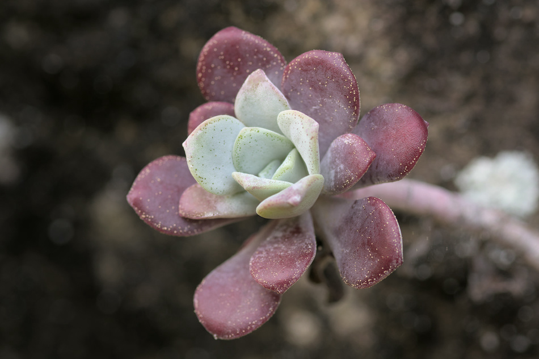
The estimate for the length of the leaf with pink edge seen at <235, 295> is 2.6 cm.
Between the leaf with pink edge seen at <235, 295> and the pale green leaf seen at <214, 154>, the distance is 2.9 cm.
The physical width of the leaf with pink edge seen at <235, 295> comes out to 1.6 cm.
